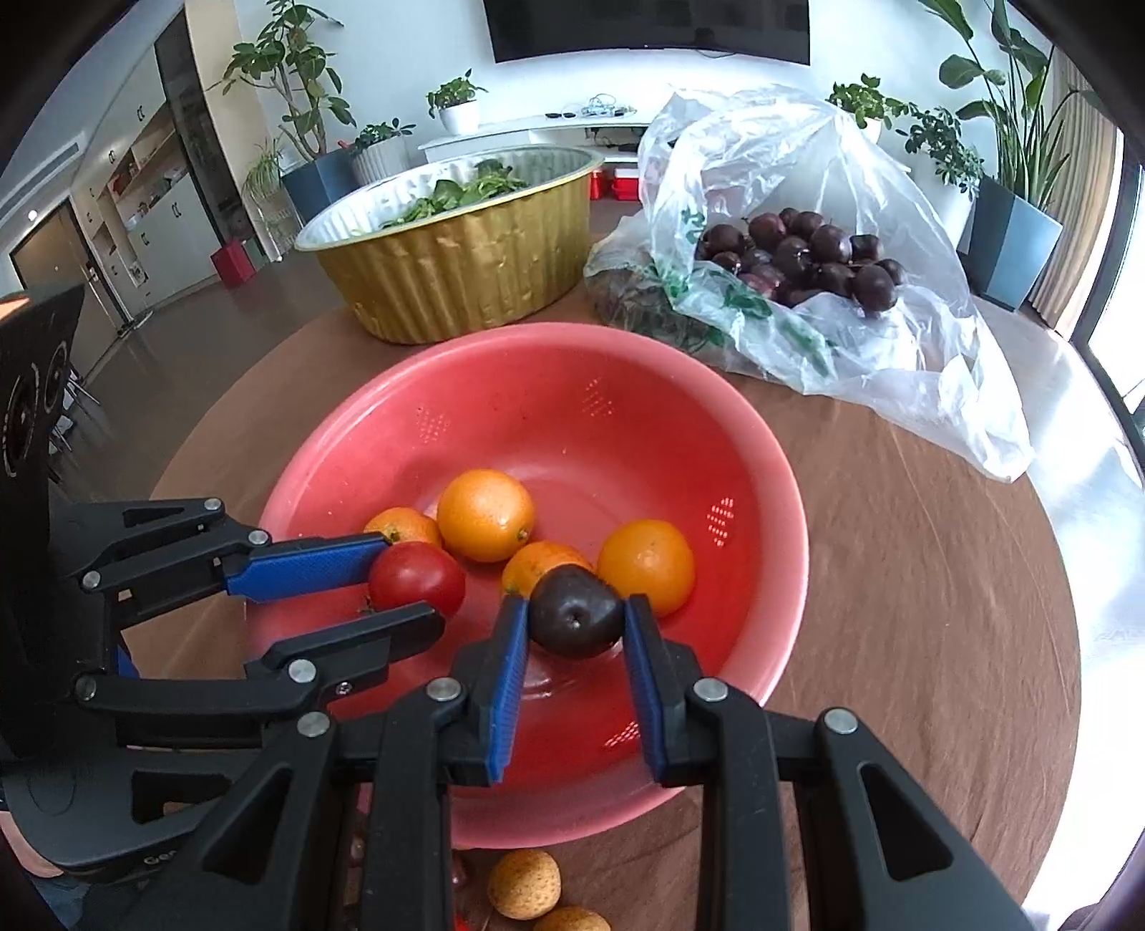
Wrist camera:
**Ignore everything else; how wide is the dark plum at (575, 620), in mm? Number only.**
25

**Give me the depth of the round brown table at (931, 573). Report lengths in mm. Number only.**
157

